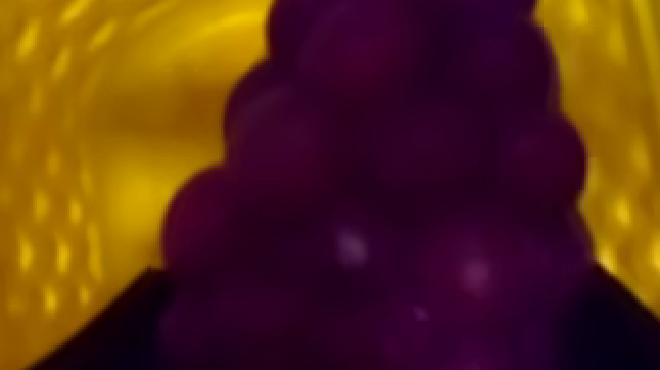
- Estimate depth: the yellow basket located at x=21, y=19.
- Looks like 18.3 centimetres.
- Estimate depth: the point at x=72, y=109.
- Looks like 22.4 centimetres.
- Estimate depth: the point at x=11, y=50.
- Looks like 18.2 centimetres.
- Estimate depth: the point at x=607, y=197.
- Looks like 21.8 centimetres.
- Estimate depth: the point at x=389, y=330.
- Looks like 10.0 centimetres.
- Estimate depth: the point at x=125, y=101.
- Looks like 24.6 centimetres.
